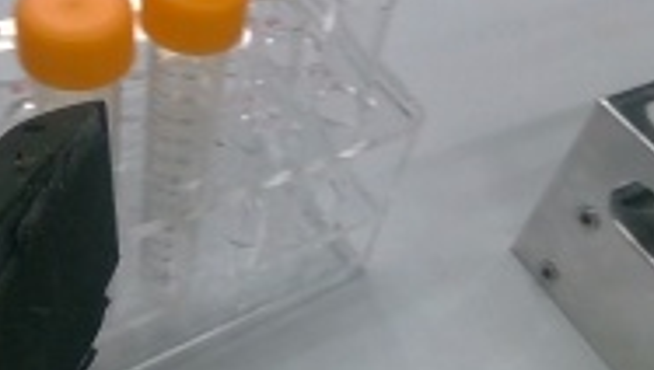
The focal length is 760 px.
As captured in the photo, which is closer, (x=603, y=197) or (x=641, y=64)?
(x=603, y=197)

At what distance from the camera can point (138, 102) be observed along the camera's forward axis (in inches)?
7.54

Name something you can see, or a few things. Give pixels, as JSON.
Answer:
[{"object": "clear rack", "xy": [340, 151]}]

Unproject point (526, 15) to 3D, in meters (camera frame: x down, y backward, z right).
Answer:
(-0.084, -0.372, 0.098)

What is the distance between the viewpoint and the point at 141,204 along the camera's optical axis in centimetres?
17.4

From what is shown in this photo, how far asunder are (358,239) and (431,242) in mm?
40

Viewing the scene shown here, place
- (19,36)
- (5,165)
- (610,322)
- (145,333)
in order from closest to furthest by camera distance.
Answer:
(5,165), (19,36), (145,333), (610,322)

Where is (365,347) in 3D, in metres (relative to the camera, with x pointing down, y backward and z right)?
(0.049, -0.236, 0.012)

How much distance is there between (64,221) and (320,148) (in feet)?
0.39

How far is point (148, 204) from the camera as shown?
6.84 inches

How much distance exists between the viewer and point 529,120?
12.59 inches

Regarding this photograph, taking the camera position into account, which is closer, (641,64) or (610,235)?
(610,235)

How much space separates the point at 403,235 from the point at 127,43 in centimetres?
15.4

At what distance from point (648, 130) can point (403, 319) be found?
0.306ft

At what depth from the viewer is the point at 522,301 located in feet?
0.85

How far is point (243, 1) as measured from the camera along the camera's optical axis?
0.14 m

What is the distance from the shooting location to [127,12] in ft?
0.43

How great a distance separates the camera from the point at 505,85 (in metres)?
0.33
